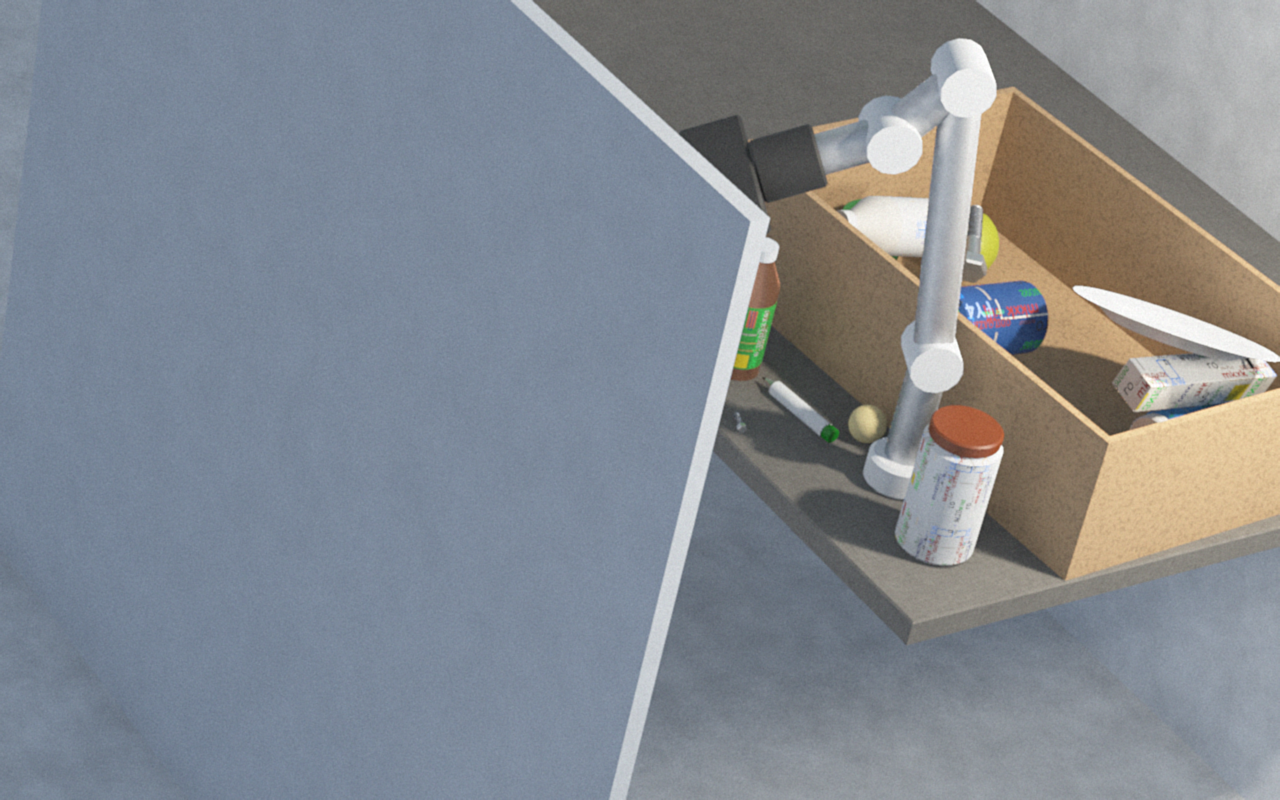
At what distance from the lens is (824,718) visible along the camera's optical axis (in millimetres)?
4530

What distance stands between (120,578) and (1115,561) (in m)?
1.21

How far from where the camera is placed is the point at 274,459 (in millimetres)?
3855

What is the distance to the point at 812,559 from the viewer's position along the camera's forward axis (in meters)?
4.81

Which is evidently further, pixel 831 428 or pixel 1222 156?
pixel 1222 156

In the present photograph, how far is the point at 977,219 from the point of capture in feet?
13.26

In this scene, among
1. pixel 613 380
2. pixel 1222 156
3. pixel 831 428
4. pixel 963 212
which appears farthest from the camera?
pixel 1222 156

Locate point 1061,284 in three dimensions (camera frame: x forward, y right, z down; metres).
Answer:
(4.145, 0.481, -0.132)

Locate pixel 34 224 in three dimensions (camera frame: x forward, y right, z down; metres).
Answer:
(4.252, -0.708, -0.205)

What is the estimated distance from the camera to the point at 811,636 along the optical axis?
15.315 feet

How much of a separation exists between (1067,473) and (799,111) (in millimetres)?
896

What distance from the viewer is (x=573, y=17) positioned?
175.83 inches

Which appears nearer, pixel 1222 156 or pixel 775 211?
pixel 775 211

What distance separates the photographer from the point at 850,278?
3831 mm

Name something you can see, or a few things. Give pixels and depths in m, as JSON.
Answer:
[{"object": "bolt", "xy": [973, 247], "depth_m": 4.004}, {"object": "plate", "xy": [1175, 328], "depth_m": 3.877}]

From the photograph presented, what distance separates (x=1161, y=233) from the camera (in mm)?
4005

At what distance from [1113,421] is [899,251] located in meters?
0.29

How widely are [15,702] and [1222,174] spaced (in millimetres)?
1573
